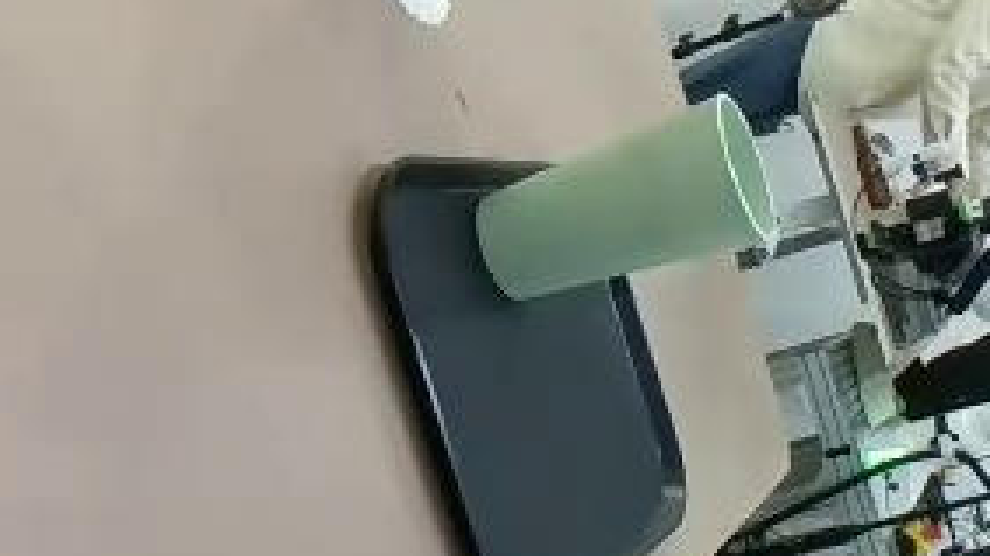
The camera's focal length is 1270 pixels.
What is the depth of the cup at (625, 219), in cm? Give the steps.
Real size ≈ 7.1 cm
Opposite edges: (609, 144), (636, 270)
Apparent size = √((636 - 609)² + (270 - 144)²) = 129 px
Distance from the camera = focal length × real size / apparent size = 1270 × 7.1 / 129 = 69.9 cm
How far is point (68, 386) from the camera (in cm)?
40.1
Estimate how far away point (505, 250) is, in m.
0.720
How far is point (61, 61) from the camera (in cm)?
43.1
